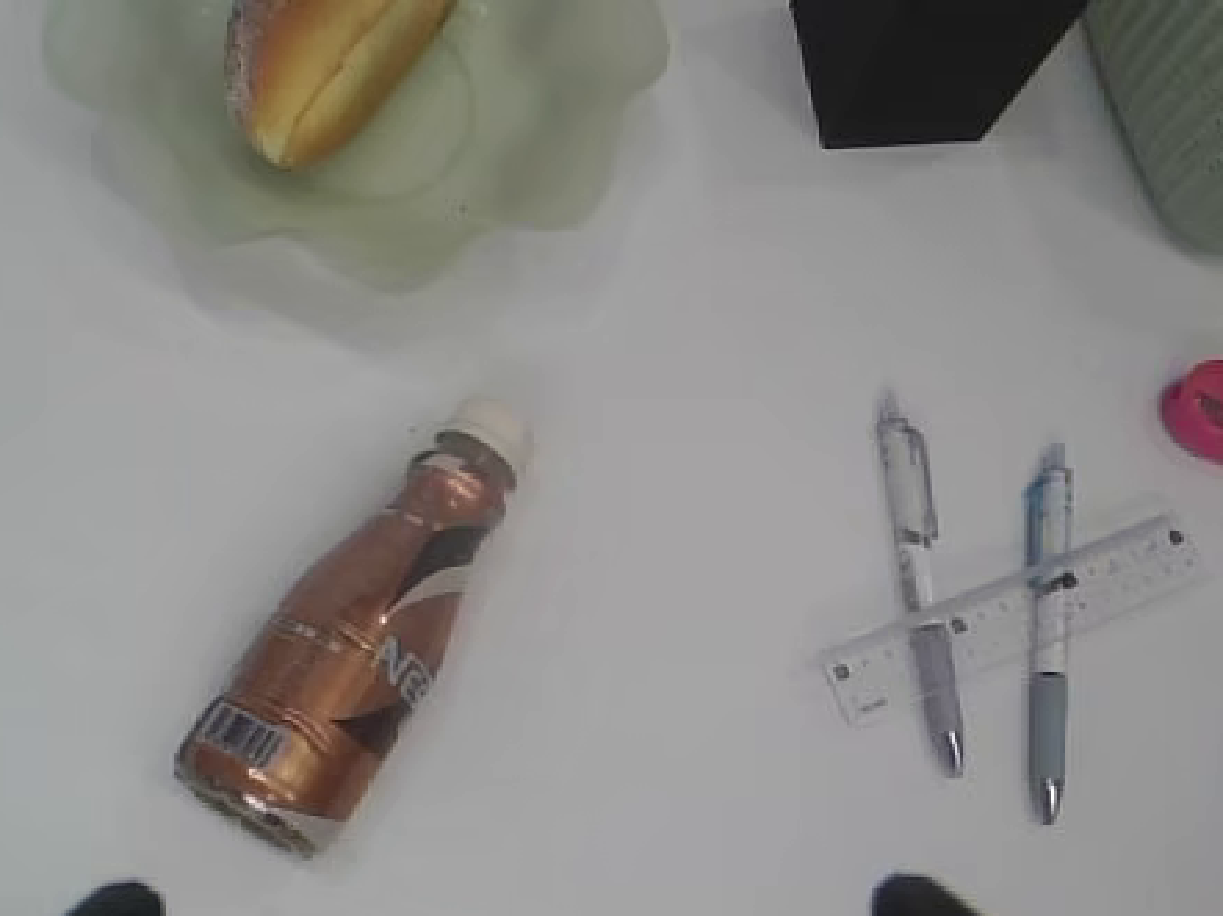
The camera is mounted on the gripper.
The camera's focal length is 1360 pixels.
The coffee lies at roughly 0.422 m from the camera.
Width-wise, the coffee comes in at 0.053 m.
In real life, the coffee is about 0.162 m long.
